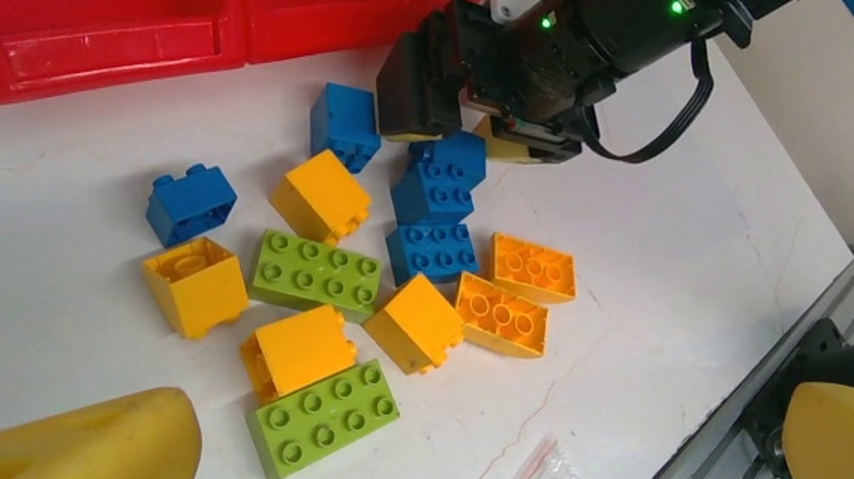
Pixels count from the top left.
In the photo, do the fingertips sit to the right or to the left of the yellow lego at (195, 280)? right
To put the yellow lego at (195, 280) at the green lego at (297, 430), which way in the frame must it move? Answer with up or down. down
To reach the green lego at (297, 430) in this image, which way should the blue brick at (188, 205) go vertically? down
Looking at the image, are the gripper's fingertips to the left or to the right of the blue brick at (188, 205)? right
